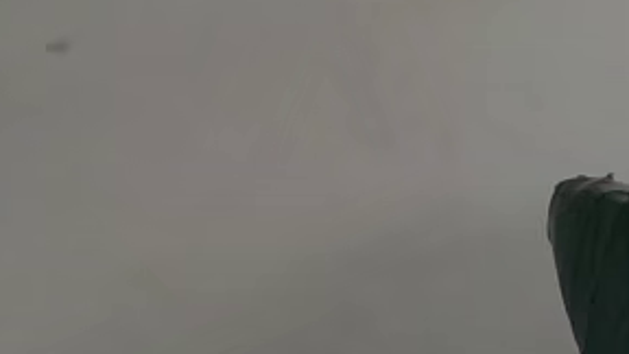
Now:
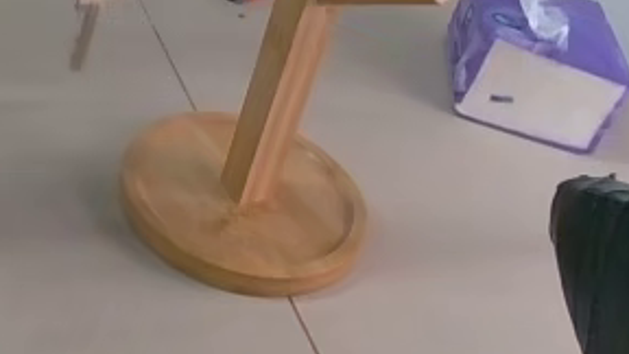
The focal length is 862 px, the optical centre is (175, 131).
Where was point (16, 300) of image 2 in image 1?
out of view
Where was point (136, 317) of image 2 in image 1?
out of view
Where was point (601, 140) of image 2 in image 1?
out of view
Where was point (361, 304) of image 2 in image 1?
out of view
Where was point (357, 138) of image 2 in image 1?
out of view
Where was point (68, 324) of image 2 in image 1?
out of view
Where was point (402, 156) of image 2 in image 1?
out of view
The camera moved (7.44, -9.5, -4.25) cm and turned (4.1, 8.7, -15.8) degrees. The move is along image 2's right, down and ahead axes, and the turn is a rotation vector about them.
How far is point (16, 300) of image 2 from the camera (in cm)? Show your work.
Same point in image 1: out of view, so can't triangulate
Estimated depth ≈ 36.2 cm
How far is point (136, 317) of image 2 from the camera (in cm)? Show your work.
Same point in image 1: out of view, so can't triangulate
Estimated depth ≈ 36.9 cm
